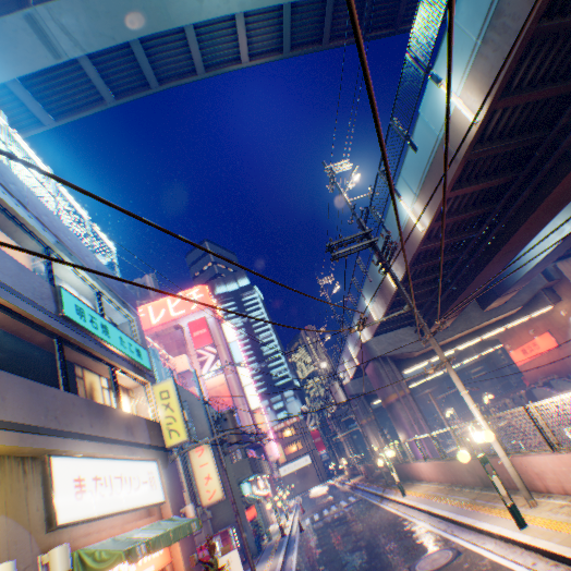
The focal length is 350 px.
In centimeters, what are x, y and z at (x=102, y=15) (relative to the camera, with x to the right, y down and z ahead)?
(-788, -1171, 1643)

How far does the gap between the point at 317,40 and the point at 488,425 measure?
23391 mm

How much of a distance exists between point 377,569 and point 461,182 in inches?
513

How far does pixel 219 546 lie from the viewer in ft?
56.9

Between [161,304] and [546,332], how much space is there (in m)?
48.0

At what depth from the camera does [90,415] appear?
8785 millimetres

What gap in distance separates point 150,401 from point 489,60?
603 inches

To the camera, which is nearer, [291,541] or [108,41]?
[108,41]

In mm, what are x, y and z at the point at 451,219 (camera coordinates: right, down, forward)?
(6890, -2680, 14075)

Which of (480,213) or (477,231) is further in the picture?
(477,231)

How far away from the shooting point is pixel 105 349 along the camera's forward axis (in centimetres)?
1113

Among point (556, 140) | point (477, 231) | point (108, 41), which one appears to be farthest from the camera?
point (108, 41)

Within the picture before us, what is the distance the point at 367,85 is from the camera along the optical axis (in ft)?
7.73

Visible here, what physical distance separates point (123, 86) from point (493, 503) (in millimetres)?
25771

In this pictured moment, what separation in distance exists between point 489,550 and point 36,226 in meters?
14.2

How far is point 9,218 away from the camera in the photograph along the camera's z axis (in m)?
9.47

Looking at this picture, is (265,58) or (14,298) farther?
(265,58)

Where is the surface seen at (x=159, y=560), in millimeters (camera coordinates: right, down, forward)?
(-3464, 7671, 9580)

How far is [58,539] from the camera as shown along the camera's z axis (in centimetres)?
653

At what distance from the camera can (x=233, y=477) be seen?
22817 millimetres

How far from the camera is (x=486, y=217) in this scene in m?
15.3

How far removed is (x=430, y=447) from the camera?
72.9 feet

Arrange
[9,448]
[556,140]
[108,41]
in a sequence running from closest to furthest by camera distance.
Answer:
[9,448], [556,140], [108,41]
